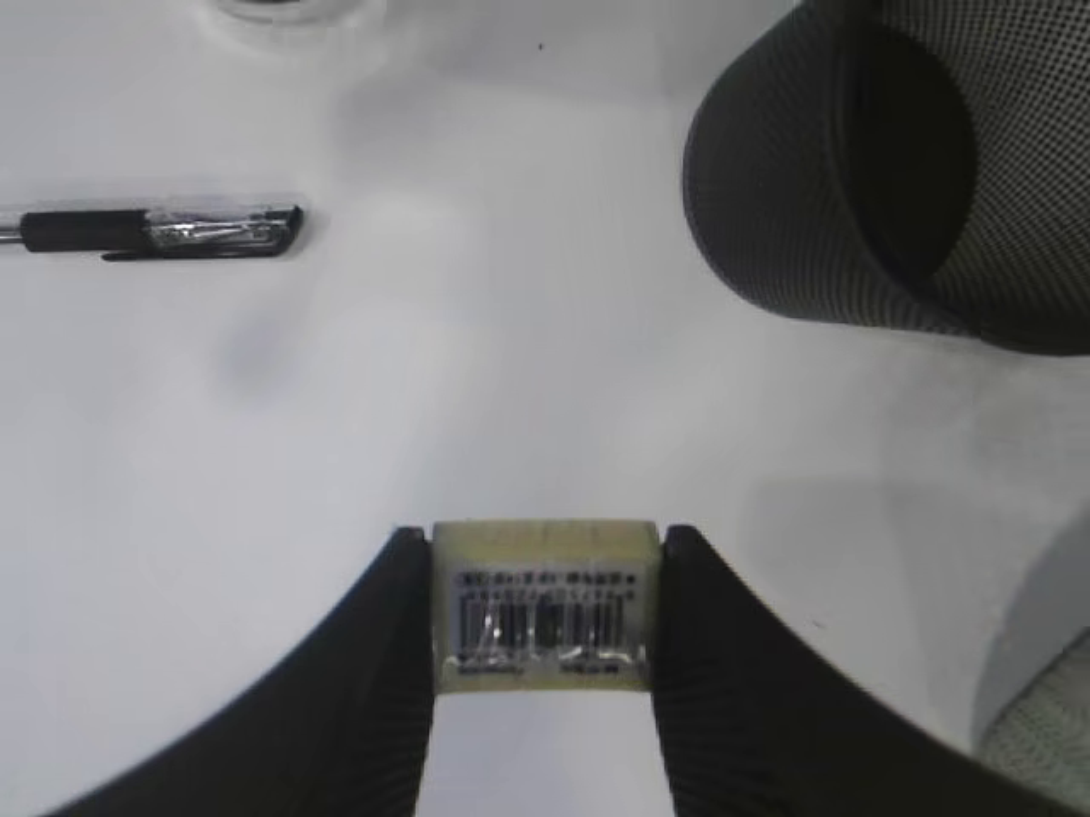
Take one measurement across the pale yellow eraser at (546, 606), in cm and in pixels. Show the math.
Physical size ≈ 2.3 cm
Edge pixels: (546, 519), (547, 689)
Size in pixels = sqrt((547 - 546)^2 + (689 - 519)^2) = 170 px
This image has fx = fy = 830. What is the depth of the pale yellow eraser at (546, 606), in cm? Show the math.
Distance = focal length * physical size / size in pixels = 830 * 2.3 / 170 = 11.2 cm
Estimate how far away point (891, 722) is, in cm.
7.2
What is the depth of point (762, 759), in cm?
6.6
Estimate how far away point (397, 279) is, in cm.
22.9
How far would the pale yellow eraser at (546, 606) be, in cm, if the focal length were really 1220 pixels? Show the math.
Distance = focal length * physical size / size in pixels = 1220 * 2.3 / 170 = 16.5 cm
